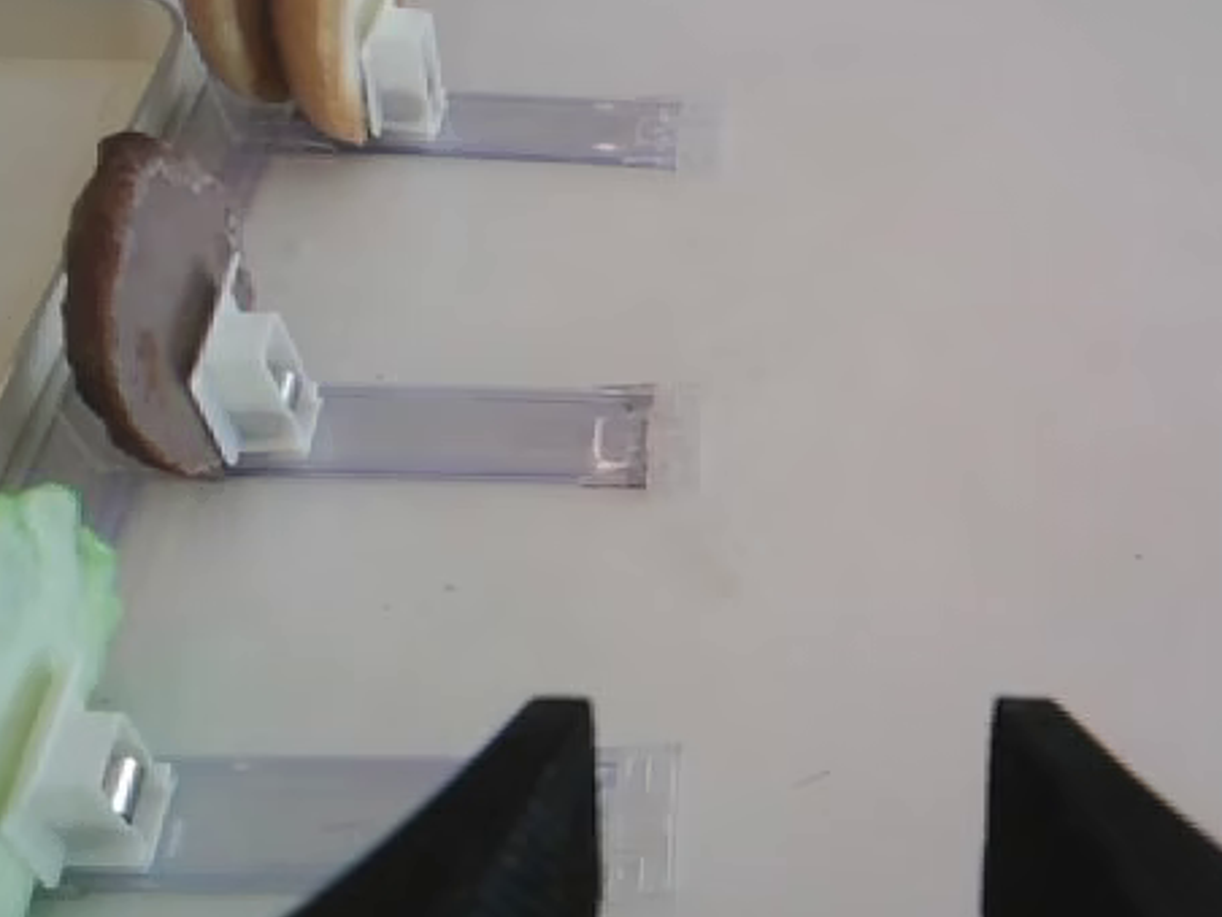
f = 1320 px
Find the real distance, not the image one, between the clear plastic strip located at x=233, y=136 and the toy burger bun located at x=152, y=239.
16.7cm.

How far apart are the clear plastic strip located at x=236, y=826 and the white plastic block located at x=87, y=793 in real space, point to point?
4.1cm.

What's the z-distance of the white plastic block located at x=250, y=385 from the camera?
37.0cm.

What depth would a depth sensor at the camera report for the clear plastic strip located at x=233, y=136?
48.4cm.

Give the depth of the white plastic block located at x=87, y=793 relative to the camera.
29.4cm.

